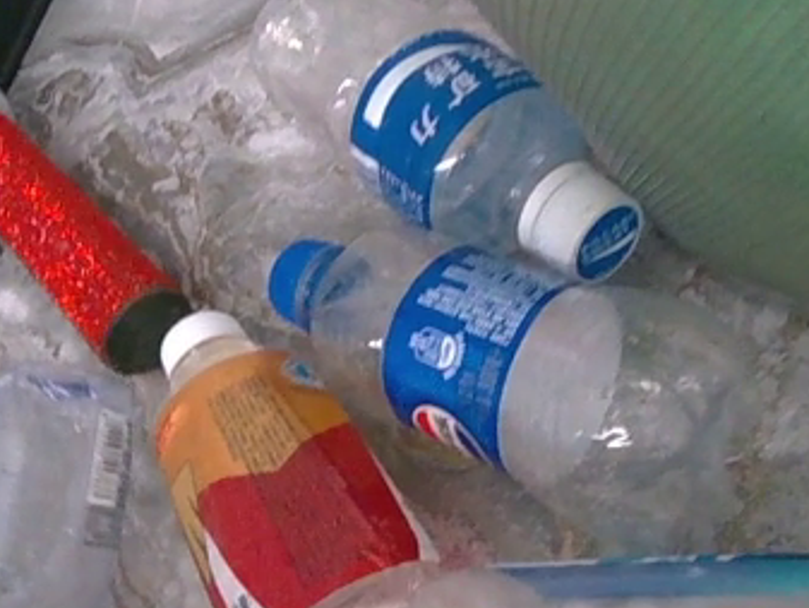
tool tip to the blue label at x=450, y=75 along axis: 20 centimetres.
